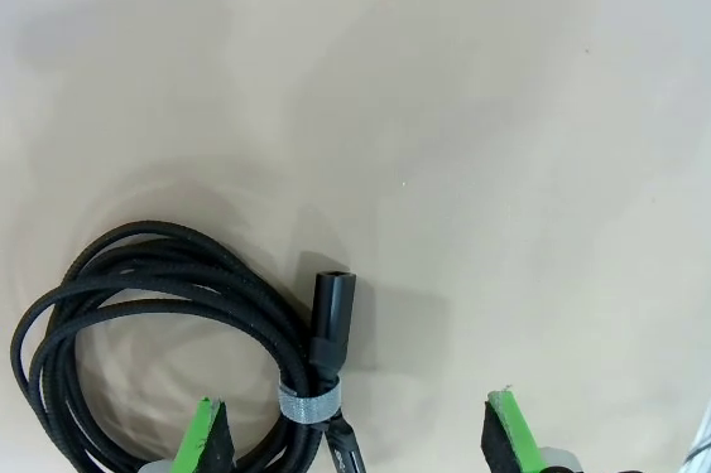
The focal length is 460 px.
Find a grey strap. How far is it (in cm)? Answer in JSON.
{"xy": [303, 410], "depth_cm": 14.9}
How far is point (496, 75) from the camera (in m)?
0.14
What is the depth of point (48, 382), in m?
0.14
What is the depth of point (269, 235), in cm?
15.3
